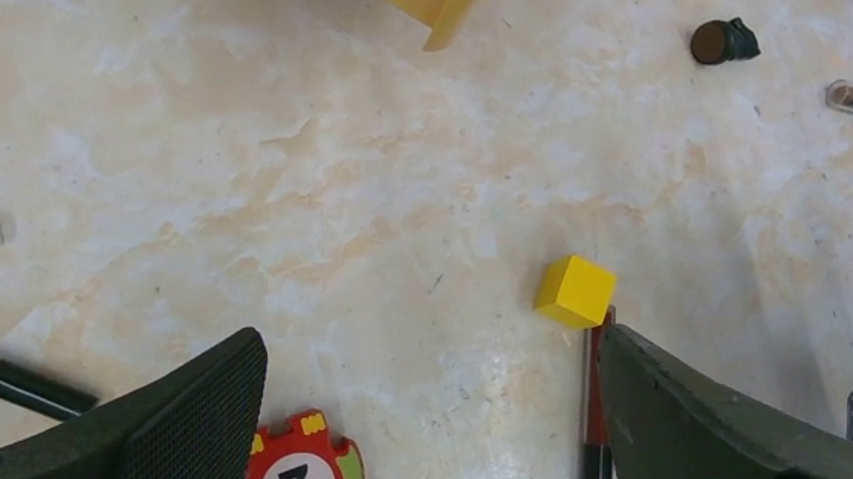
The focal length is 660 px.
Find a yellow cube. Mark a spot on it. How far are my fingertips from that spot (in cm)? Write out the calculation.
Where the fingertips would meet: at (431, 341), depth ≈ 14.9 cm
Yellow cube: at (575, 293), depth ≈ 29.9 cm
Ahead = object depth - fingertip depth = 29.9 - 14.9 = 15.0 cm
Right of the fingertips ≈ 6.5 cm
Down from the fingertips ≈ -0.2 cm
Straight-line distance = sqrt(ahead^2 + right^2 + down^2) = sqrt(15.0^2 + 6.5^2 + (-0.2)^2) = 16.3 cm
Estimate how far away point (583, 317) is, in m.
0.298
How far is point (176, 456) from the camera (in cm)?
9.8
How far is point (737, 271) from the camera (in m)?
0.355
